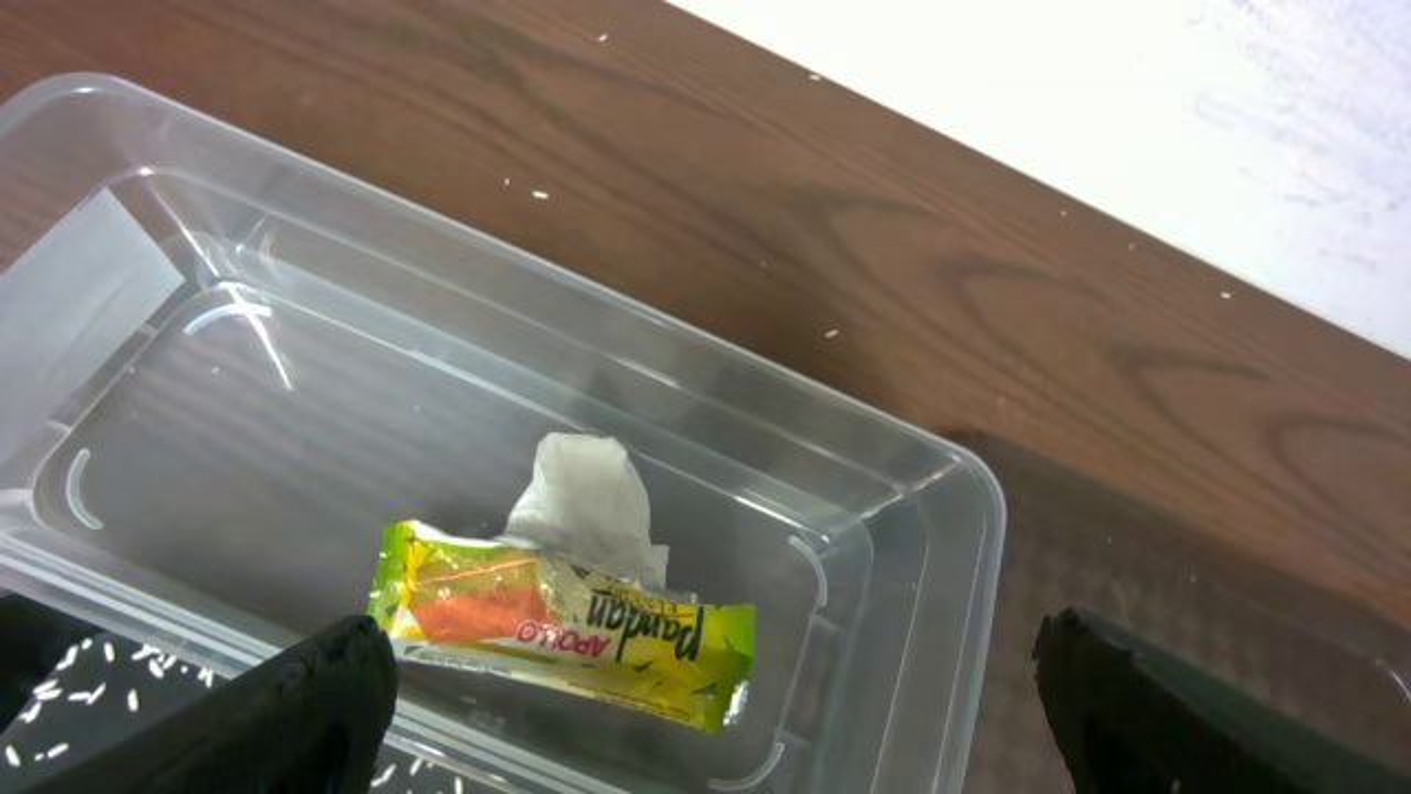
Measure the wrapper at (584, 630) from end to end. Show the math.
Physical size ≈ 13.6 cm
Edges: (375, 581), (749, 670)
Size in pixels = √((749 - 375)² + (670 - 581)²) = 384 px
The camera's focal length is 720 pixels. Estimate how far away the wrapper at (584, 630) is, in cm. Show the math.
Distance from the camera = focal length · physical size / size in pixels = 720 · 13.6 / 384 = 25.5 cm
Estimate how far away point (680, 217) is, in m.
0.38
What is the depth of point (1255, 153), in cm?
38.8
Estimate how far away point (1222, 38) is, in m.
0.35
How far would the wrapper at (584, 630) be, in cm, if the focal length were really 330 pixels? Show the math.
Distance from the camera = focal length · physical size / size in pixels = 330 · 13.6 / 384 = 11.7 cm
